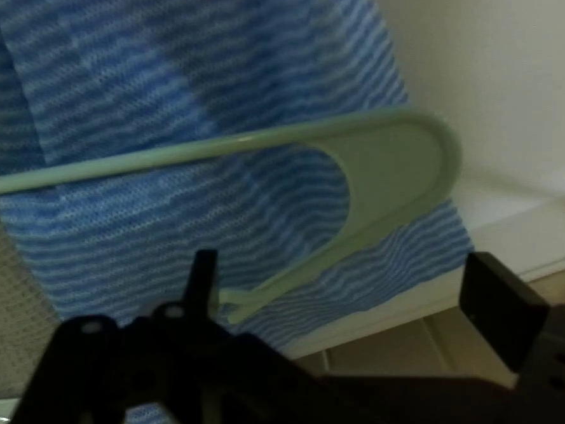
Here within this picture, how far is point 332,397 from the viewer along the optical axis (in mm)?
78

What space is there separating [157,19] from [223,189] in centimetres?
6.3

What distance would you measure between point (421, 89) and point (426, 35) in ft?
0.071

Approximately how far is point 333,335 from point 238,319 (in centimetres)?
8.9

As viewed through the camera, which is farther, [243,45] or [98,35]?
[243,45]

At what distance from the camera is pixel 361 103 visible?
0.582ft

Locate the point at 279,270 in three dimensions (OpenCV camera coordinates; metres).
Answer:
(-0.002, 0.025, 0.200)

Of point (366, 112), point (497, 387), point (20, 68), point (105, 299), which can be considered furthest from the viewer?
point (105, 299)

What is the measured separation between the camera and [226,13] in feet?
0.533

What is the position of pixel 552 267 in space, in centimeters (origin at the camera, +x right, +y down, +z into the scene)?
(14.2, 3.0, 25.7)

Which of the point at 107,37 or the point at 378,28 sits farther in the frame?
the point at 378,28

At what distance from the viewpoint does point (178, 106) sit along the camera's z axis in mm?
163

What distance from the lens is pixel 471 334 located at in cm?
34.0

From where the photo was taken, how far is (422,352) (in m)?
0.347

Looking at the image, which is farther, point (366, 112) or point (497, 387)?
point (366, 112)

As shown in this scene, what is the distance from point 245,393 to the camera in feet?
0.271

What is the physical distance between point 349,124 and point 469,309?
0.074 m

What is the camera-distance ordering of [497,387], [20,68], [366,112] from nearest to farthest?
[497,387]
[20,68]
[366,112]

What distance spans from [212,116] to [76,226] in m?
0.066

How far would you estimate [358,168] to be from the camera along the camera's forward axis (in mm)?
172

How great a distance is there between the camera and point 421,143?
0.546 ft

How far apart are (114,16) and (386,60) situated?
0.322ft

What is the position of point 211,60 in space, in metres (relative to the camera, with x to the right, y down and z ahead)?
(-0.026, -0.055, 0.168)
